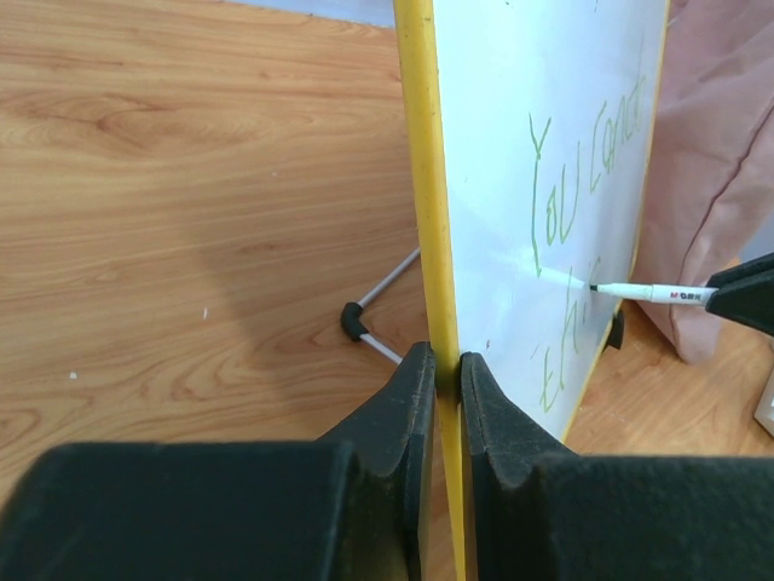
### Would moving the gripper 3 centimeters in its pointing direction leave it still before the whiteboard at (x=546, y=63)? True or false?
True

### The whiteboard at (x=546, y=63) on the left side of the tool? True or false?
False

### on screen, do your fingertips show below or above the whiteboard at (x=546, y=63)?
Below

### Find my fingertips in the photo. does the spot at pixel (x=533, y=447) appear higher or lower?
Lower

